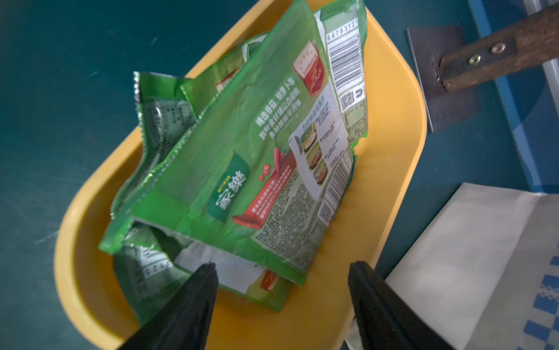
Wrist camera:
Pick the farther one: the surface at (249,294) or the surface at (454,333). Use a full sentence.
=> Of the surface at (249,294) and the surface at (454,333), the more remote from the camera is the surface at (454,333).
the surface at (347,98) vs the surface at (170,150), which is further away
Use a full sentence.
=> From the camera's viewpoint, the farther of the surface at (347,98) and the surface at (170,150) is the surface at (347,98).
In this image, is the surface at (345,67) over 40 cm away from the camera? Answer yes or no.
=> no
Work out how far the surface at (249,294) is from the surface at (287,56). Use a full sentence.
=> The distance separating the surface at (249,294) and the surface at (287,56) is roughly 15.2 cm.
